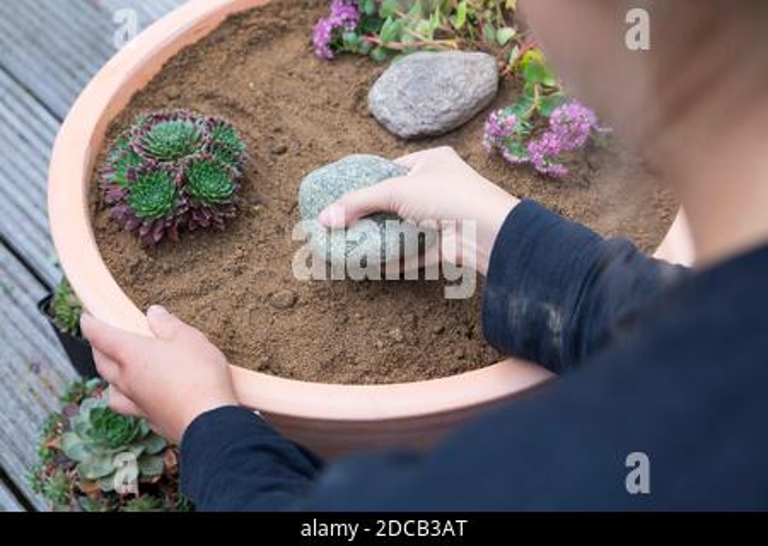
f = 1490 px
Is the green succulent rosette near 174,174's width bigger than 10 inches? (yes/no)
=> No.
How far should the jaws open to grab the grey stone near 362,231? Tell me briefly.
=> To fit around the grey stone near 362,231, the fingers should spread 3.7 inches.
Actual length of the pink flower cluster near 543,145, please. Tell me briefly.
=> Along its longest axis, the pink flower cluster near 543,145 measures 3.7 inches.
